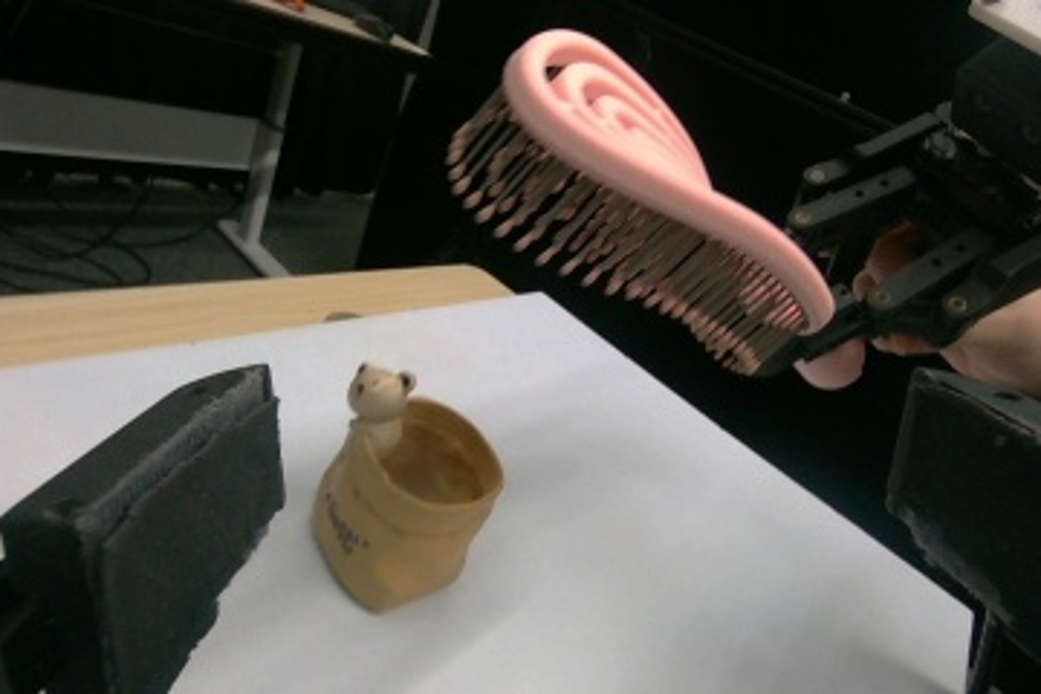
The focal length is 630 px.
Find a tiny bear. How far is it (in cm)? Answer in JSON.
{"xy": [377, 394], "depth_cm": 28.1}
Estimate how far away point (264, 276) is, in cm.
174.2
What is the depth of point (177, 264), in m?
1.635
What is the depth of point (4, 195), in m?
1.572
